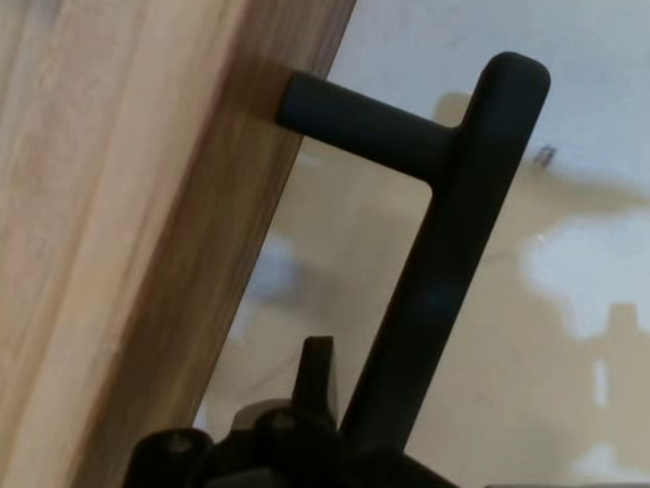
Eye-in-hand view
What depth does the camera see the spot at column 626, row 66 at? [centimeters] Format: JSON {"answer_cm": 23.9}
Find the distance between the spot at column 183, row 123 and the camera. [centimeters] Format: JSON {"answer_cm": 12.1}
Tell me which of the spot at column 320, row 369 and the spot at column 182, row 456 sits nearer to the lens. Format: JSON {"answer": "spot at column 182, row 456"}
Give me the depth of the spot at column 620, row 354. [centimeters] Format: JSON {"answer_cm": 24.4}
